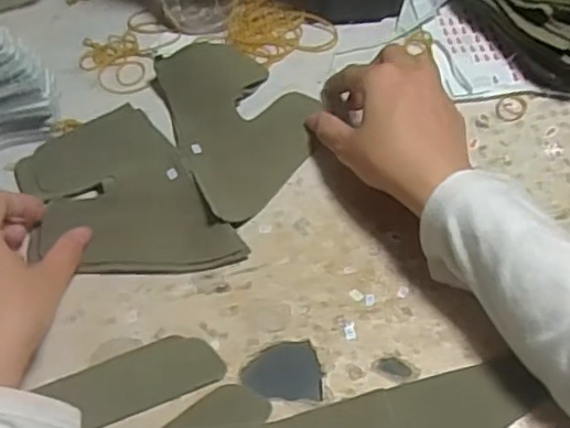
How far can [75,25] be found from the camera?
542 millimetres

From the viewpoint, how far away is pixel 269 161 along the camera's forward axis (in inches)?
17.49

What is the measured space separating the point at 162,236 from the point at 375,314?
0.449 feet

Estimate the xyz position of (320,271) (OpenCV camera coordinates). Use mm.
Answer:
(21, 34, 396)

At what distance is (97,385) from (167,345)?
4.2 cm

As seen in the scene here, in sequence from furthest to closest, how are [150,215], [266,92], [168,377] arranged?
[266,92] → [150,215] → [168,377]

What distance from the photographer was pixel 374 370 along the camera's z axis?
0.36 metres

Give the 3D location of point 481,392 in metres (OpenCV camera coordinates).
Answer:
(0.100, 0.091, 0.345)

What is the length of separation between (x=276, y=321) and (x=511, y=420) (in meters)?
0.13

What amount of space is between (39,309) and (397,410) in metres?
0.19

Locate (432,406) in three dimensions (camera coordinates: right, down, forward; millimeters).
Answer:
(74, 96, 339)

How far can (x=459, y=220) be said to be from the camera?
338 mm

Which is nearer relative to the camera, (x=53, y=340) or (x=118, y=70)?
(x=53, y=340)

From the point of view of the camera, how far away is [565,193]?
0.41m

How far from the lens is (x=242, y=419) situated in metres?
0.35

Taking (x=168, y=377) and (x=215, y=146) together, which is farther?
(x=215, y=146)

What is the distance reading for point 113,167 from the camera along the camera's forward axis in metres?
0.45

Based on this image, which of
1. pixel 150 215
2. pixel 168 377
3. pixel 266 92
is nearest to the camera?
pixel 168 377

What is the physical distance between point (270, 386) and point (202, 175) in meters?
0.15

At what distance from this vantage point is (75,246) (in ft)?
1.30

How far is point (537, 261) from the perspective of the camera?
1.032 ft

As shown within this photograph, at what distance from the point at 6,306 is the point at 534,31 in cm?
35.9
